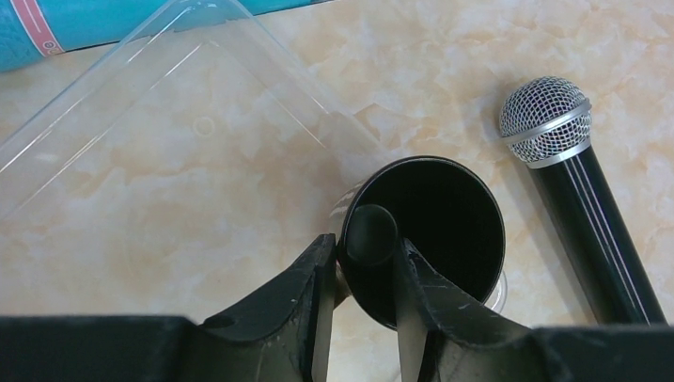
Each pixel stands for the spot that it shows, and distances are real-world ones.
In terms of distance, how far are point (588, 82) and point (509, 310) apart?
168 millimetres

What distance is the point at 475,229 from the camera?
0.15 meters

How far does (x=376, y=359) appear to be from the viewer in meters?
0.23

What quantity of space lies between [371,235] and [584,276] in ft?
0.57

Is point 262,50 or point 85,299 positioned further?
point 262,50

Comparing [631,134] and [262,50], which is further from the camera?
[631,134]

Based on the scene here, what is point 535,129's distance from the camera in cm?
21.7

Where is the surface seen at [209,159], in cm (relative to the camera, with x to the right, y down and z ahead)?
(-6.9, -1.7, 22.4)

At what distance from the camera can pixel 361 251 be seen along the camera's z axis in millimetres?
146

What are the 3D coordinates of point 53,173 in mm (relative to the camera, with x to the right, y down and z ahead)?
(-141, -9, 210)

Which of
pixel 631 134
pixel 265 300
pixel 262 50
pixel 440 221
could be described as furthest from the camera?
pixel 631 134

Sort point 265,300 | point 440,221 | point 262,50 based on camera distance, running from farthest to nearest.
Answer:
point 262,50
point 440,221
point 265,300

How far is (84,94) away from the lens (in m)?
0.21

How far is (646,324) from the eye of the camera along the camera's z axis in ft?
0.74

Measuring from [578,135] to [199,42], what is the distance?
214 millimetres

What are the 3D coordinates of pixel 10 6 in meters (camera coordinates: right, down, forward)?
(-0.139, -0.079, 0.181)

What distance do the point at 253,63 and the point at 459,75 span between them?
0.416ft

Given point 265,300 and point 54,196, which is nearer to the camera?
point 265,300

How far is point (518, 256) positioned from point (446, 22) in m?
0.16

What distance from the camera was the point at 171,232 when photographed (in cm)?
21.7

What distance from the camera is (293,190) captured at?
0.23 metres

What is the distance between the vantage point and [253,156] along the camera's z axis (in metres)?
0.23

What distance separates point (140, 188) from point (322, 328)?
0.14 m
